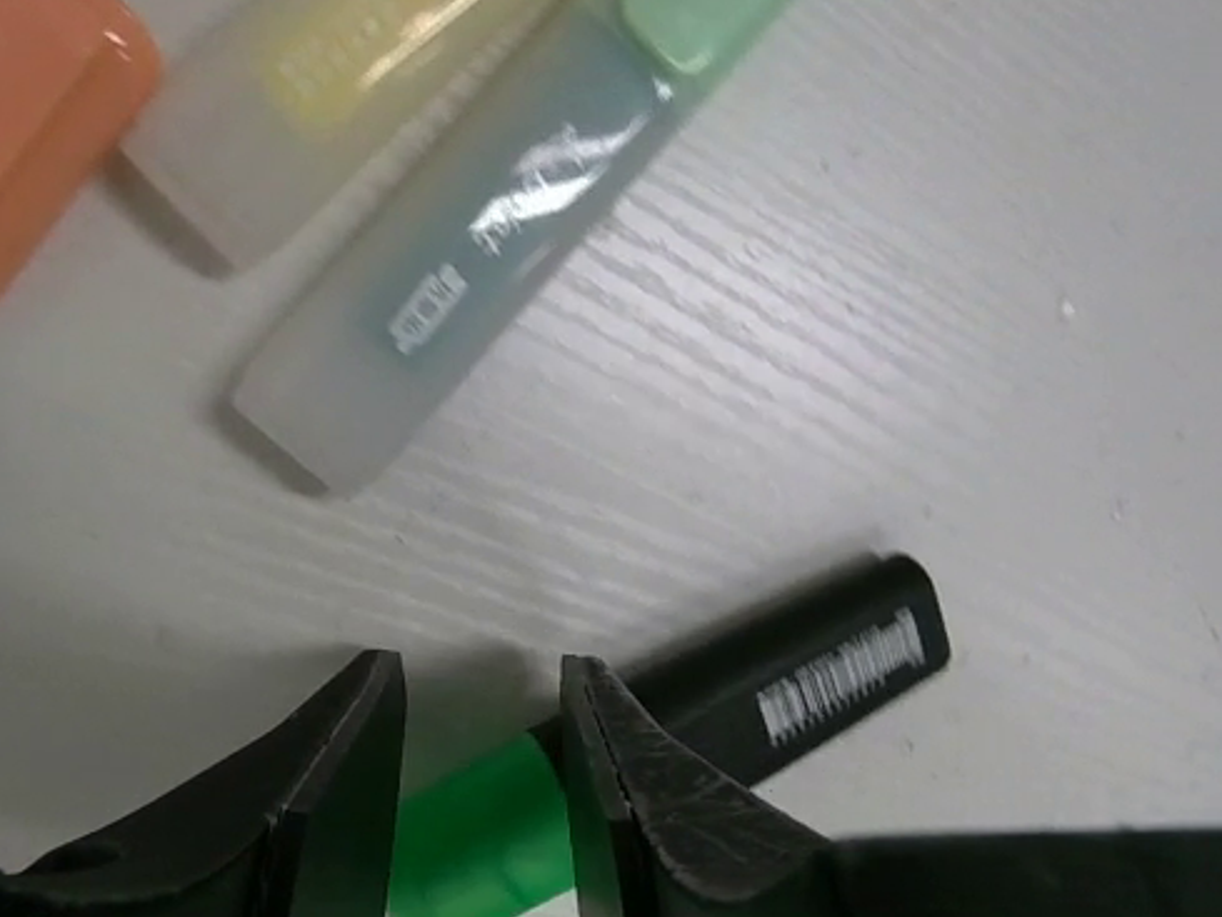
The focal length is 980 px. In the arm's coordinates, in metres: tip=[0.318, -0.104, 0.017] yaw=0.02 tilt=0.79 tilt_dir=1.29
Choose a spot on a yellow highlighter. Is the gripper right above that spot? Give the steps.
Yellow highlighter: at (341, 51)
Going straight down, the gripper lands at: (468, 662)
Gap right in the image ≈ -0.018 m
Gap up in the image ≈ 0.085 m
Image right, in the arm's axes = (cos(yaw), sin(yaw)) = (cos(0.02), sin(0.02)) = (1.000, 0.020)
Image up, in the arm's axes = (-sin(yaw), cos(yaw)) = (-0.020, 1.000)
Move = gap right · image right + gap up · image up = -0.018 · (1.000, 0.020) + 0.085 · (-0.020, 1.000) = (-0.020, 0.085) m
New position = tip + move = (0.318, -0.104) + (-0.020, 0.085) = (0.298, -0.019) m
Length of the move = √((-0.020)² + 0.085²) = 0.087 m
Lined up (within 0.02 m)? 0.087 ≥ 0.02, so no
